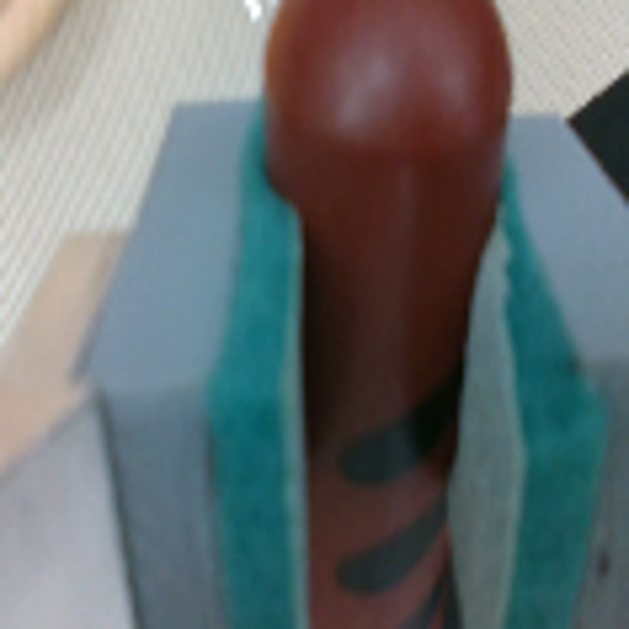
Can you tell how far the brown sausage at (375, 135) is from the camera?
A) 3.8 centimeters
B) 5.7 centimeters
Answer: B
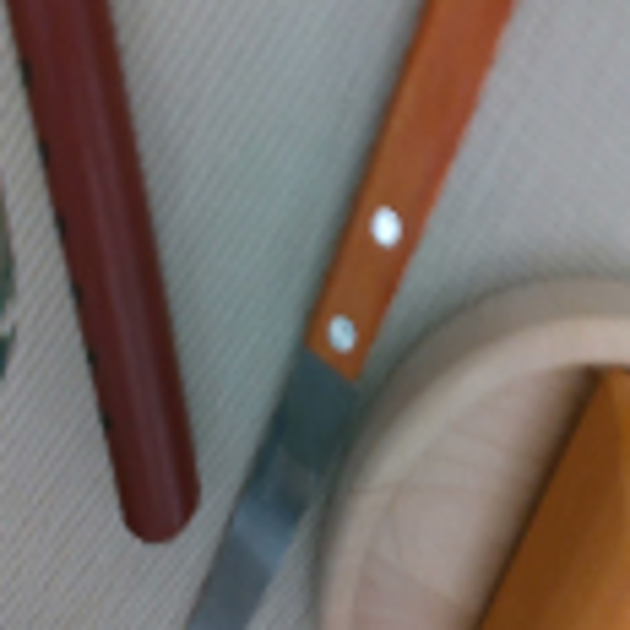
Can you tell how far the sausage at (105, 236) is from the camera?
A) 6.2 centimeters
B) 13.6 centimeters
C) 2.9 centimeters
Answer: B
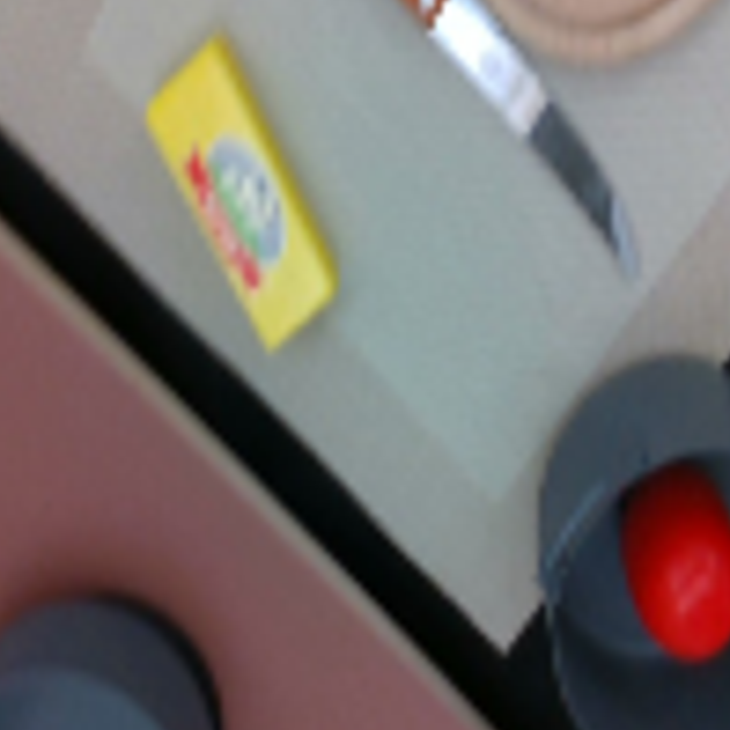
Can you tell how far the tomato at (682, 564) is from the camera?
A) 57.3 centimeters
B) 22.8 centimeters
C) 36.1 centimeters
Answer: C
